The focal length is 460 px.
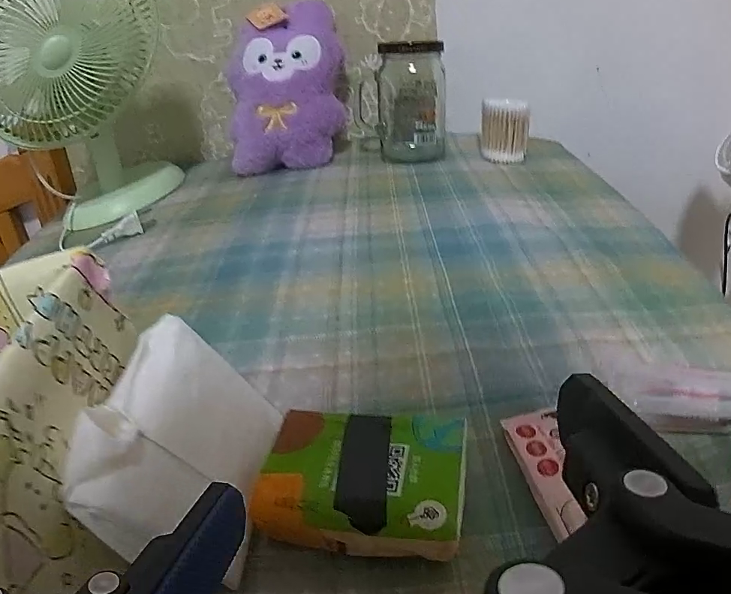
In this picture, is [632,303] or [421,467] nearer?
[421,467]

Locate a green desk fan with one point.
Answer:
(64, 60)

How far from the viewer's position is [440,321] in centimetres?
25.8

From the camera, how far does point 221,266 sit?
33.9 cm

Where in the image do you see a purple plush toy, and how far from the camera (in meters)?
(285,90), 0.477 meters

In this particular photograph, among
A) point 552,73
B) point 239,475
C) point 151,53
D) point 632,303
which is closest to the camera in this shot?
point 239,475

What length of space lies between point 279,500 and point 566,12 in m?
0.648

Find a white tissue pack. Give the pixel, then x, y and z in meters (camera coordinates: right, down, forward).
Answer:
(169, 428), at (-0.065, 0.040, 0.136)

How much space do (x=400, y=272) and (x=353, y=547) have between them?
0.198 meters

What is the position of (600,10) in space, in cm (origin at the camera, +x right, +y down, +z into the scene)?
(30.1, -41.1, 48.8)

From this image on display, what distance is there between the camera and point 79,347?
14.0 cm

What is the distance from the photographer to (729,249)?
51.0cm

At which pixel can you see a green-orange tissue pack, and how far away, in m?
(364, 480), 0.146 m

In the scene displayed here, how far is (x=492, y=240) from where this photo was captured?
334mm

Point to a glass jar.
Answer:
(413, 101)

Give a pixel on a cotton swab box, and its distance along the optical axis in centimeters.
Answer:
(504, 129), 48.0 centimeters

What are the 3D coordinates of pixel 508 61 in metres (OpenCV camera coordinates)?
(0.179, -0.322, 0.543)

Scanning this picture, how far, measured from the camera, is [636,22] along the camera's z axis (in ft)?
1.605

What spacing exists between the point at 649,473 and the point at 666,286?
27.7 cm

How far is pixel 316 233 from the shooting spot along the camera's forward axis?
36.9 centimetres

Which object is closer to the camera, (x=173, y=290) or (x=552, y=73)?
(x=173, y=290)

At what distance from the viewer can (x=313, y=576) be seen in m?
0.141

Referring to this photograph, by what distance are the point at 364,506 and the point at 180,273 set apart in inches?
10.35
